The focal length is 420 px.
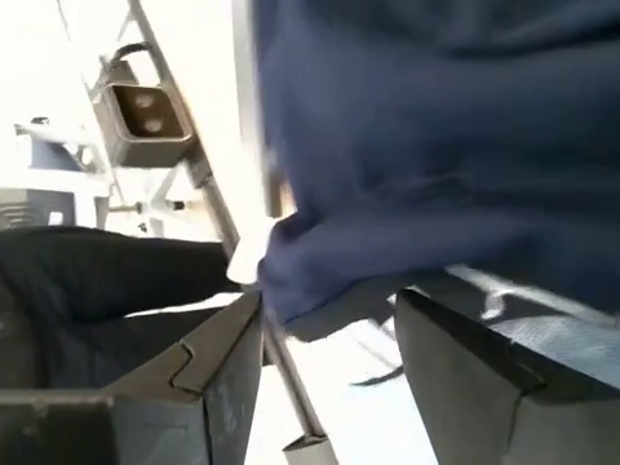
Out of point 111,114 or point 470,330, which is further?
point 111,114

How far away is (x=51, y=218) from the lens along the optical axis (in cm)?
113.5

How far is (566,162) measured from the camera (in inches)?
2.63

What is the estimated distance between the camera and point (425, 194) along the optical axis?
0.289 ft

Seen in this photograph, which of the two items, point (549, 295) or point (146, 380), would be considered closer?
point (146, 380)

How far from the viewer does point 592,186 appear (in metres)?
0.07

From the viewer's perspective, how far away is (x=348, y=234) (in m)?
0.10

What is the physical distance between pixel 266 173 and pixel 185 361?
0.496 ft

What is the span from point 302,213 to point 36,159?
1.30 meters

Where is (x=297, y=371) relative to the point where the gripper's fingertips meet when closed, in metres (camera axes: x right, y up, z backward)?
(-0.011, -0.054, -0.110)

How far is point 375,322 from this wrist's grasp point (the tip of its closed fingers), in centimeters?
1.9

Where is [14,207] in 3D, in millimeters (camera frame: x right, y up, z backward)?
(-796, 68, -1070)

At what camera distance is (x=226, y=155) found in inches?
9.37

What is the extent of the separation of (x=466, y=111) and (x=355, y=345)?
0.272ft

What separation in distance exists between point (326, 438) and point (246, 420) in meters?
0.14

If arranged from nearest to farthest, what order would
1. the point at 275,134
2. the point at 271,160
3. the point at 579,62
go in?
the point at 579,62 → the point at 275,134 → the point at 271,160

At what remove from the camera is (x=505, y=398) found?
62mm

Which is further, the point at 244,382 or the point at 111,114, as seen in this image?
the point at 111,114

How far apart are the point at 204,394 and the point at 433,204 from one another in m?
0.06

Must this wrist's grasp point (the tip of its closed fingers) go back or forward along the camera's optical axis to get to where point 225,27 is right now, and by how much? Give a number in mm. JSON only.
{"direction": "forward", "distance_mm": 116}

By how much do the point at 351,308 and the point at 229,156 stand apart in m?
0.15

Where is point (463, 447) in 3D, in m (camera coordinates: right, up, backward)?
(0.027, -0.038, -0.074)

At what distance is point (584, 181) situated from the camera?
0.224 ft

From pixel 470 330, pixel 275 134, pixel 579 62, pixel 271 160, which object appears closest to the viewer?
pixel 579 62

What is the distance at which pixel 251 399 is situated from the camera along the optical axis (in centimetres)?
8.7

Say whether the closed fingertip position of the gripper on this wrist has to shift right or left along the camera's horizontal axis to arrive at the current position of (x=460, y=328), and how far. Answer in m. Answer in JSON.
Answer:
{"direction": "right", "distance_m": 0.024}

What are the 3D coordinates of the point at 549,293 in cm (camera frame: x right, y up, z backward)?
(5.0, -1.3, -9.0)
